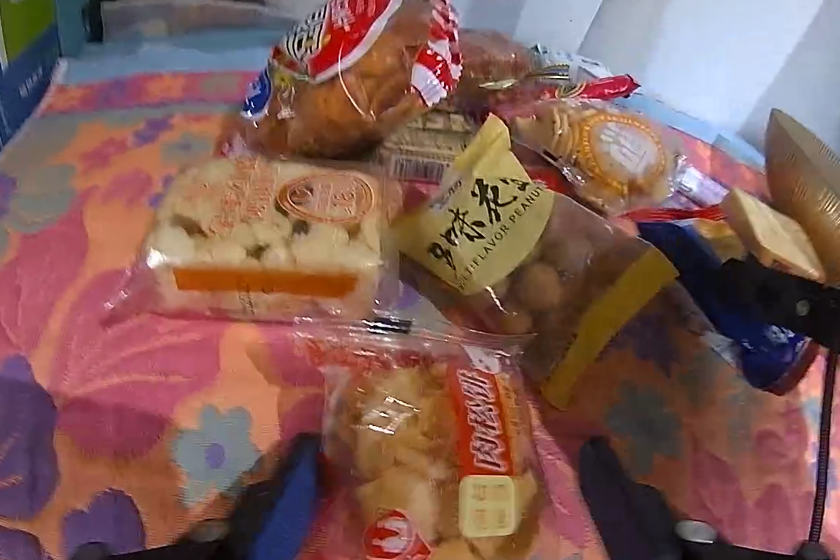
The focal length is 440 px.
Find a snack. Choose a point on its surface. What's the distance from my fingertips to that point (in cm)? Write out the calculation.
Where the fingertips would meet: at (443, 441), depth ≈ 13.1 cm
Snack: at (435, 502), depth ≈ 9.5 cm
Forward = object depth − fingertip depth = 9.5 − 13.1 = -3.6 cm
Right of the fingertips ≈ -0.2 cm
Down from the fingertips ≈ 0.5 cm
Total distance = √(forward² + right² + down²) = √((-3.6)² + (-0.2)² + 0.5²) = 3.6 cm
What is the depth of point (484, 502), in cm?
9.7
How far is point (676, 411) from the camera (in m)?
0.16
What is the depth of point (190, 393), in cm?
11.9
